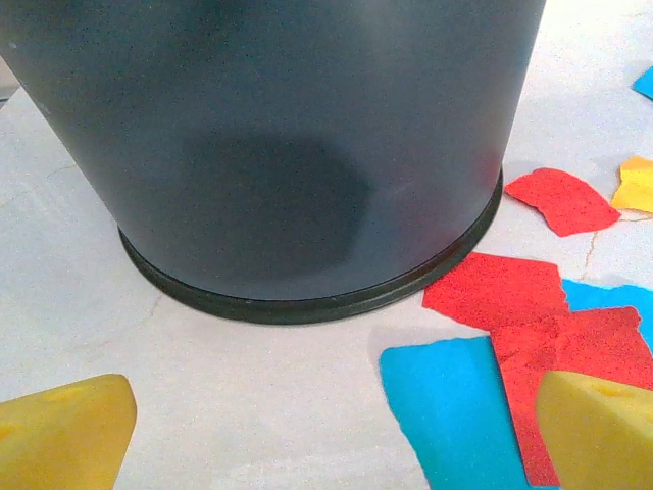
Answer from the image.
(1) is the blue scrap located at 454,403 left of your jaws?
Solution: no
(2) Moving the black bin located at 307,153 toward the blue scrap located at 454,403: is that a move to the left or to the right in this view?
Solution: right
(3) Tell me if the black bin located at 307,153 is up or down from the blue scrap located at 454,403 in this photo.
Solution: up
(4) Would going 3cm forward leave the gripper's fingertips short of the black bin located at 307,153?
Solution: yes
